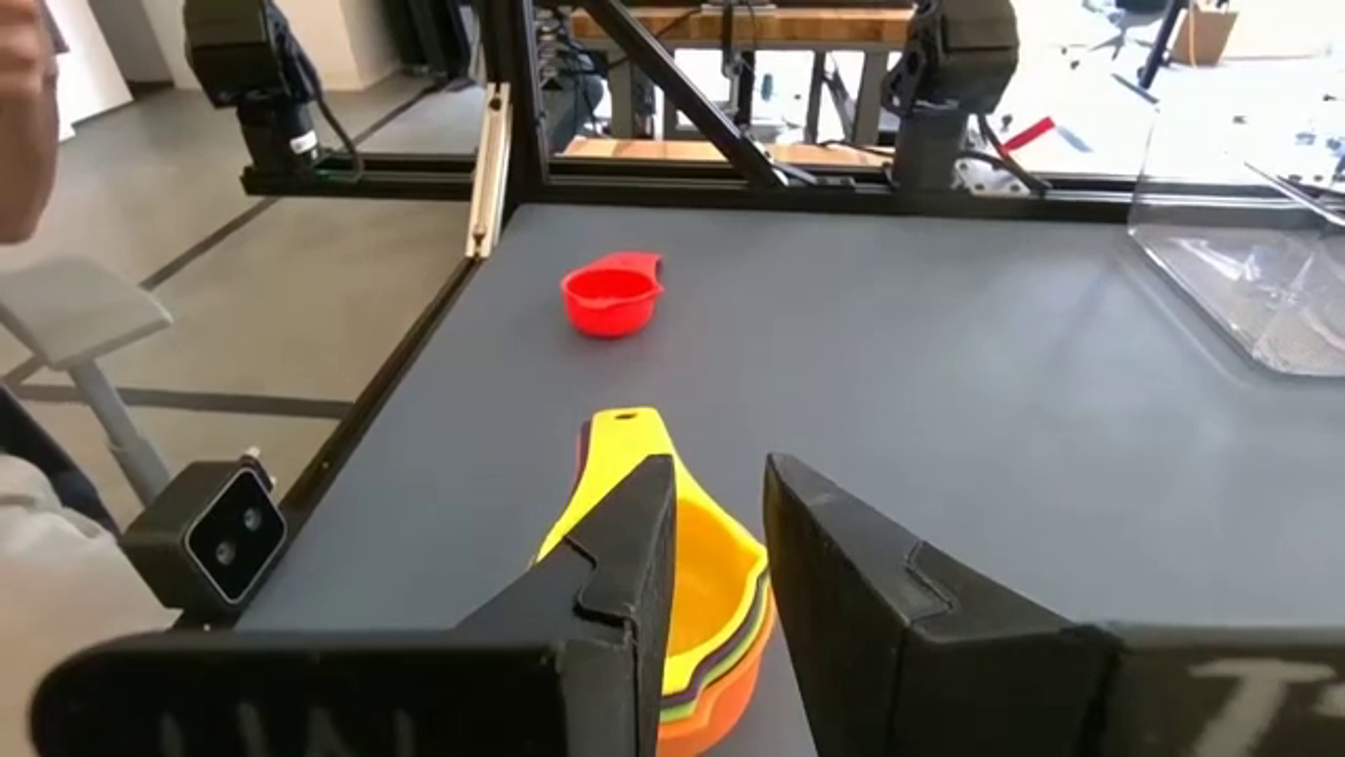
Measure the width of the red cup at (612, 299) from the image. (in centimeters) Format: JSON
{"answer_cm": 6.2}
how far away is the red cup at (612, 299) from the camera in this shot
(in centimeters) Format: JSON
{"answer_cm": 42.8}
